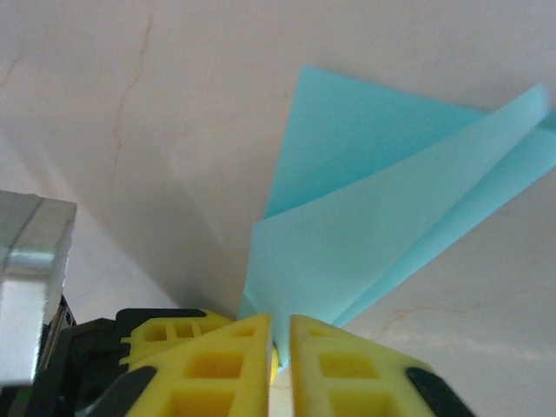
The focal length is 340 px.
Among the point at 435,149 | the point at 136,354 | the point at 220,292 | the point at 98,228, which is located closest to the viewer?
the point at 435,149

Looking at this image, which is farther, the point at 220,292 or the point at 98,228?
the point at 98,228

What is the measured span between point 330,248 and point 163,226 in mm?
96

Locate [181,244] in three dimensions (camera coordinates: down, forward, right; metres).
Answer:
(0.019, 0.179, -0.050)

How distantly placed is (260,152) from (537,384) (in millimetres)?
124

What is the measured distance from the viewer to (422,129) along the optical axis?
10.9 cm

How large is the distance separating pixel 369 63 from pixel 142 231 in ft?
0.48

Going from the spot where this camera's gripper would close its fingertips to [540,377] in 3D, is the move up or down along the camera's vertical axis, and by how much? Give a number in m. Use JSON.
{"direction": "down", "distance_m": 0.019}

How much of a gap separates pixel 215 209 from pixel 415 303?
0.310 ft

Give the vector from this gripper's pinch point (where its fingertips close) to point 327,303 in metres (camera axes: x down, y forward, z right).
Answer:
(0.005, 0.046, 0.020)

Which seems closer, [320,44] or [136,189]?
[320,44]

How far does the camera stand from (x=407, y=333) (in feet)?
0.41

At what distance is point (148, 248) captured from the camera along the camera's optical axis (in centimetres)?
19.4

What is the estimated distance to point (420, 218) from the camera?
115 mm

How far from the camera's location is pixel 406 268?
0.12 m

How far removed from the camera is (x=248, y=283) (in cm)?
16.0

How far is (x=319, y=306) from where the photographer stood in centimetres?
14.2

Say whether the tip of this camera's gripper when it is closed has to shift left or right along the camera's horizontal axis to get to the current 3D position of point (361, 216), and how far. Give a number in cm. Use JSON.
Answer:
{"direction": "right", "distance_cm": 3.0}

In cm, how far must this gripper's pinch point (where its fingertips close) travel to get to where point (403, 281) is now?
5.3

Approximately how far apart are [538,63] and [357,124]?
0.05 meters

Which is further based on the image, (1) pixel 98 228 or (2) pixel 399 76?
(1) pixel 98 228

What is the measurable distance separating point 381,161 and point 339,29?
47 millimetres

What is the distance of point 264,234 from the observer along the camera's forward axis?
0.15 m

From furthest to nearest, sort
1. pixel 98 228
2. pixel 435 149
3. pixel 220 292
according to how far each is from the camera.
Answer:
pixel 98 228
pixel 220 292
pixel 435 149

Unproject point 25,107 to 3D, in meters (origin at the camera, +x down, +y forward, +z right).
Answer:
(-0.069, 0.231, -0.172)

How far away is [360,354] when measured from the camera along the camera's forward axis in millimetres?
71

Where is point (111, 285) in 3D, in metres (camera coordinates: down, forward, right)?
(0.050, 0.222, -0.108)
